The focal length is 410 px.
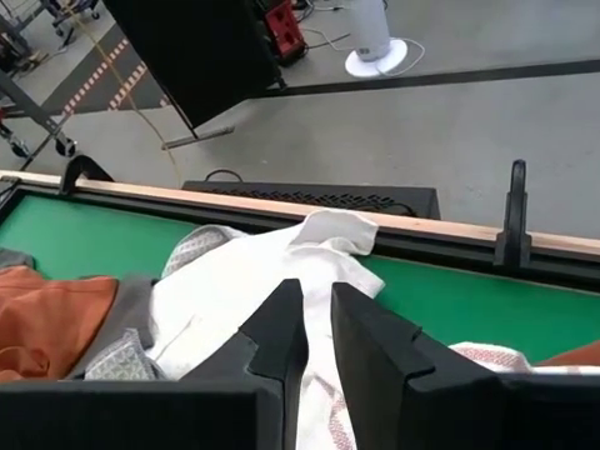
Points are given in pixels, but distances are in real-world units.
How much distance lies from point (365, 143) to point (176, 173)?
1.062m

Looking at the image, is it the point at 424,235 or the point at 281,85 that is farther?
the point at 281,85

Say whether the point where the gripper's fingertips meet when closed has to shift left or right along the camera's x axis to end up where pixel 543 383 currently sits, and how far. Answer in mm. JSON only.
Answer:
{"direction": "right", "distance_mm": 17}

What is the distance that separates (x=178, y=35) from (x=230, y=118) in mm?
537

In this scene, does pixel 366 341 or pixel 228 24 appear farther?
pixel 228 24

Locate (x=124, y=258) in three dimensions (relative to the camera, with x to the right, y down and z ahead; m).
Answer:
(-0.223, 0.042, 0.502)

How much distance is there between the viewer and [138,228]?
52.9 cm

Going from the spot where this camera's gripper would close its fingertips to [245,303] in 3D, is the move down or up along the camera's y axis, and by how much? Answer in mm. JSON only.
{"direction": "down", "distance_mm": 41}

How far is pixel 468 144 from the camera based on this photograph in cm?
160.9

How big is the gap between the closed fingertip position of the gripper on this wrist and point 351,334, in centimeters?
2.5

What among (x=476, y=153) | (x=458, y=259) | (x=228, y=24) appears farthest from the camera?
(x=228, y=24)

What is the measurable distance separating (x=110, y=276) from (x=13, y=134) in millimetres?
3417

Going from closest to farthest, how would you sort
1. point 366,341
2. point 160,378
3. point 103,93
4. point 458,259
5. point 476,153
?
1. point 366,341
2. point 160,378
3. point 458,259
4. point 476,153
5. point 103,93

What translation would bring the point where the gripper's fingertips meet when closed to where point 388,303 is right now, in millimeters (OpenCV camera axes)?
(67, 44, 226)

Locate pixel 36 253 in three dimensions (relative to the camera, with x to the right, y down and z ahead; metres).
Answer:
(-0.394, 0.042, 0.582)

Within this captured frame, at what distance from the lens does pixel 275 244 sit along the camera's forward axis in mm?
352

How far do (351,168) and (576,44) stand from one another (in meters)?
1.040

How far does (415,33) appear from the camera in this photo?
2177mm

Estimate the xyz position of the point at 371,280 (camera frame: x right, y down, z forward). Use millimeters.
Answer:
(54, 42, 309)

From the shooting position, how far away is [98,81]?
3479mm

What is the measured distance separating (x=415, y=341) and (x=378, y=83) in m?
2.124

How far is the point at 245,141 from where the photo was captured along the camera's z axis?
215.9 cm

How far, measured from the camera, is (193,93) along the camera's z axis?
217.9 cm

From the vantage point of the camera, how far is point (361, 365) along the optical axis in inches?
3.15

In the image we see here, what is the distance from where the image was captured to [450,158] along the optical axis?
5.250 ft

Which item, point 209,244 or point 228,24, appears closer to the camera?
point 209,244

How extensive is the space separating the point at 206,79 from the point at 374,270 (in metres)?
2.053
